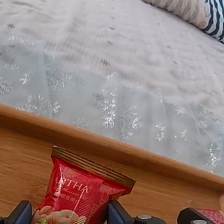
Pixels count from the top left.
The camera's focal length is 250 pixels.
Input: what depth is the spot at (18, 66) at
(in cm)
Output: Approx. 28.0 cm.
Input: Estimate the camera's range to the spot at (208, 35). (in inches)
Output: Approx. 40.2 in.
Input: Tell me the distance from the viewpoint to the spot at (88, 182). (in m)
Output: Approx. 0.155 m.
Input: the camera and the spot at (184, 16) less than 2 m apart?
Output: Yep.
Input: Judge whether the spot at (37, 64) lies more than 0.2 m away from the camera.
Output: Yep.
